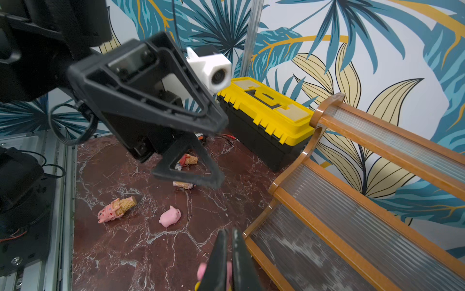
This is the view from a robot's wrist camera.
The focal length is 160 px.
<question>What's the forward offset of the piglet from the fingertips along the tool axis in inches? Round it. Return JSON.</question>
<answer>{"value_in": 8}</answer>
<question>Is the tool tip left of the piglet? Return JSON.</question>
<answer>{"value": false}</answer>
